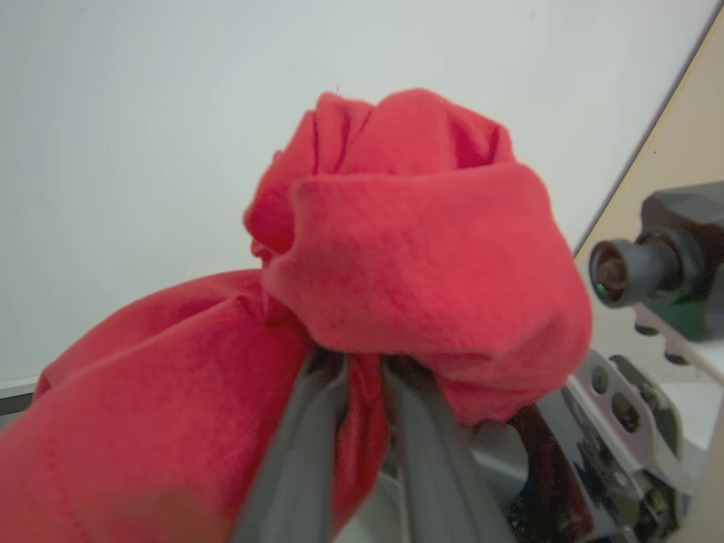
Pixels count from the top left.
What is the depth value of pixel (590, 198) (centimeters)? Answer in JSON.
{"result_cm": 118.9}
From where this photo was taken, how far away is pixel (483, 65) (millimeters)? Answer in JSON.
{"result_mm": 785}
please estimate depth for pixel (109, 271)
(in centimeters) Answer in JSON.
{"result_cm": 55.8}
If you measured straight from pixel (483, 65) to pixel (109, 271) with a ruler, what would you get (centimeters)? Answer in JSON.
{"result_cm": 81.1}
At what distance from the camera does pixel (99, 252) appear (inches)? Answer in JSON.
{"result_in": 21.1}
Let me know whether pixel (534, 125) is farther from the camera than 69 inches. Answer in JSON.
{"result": false}
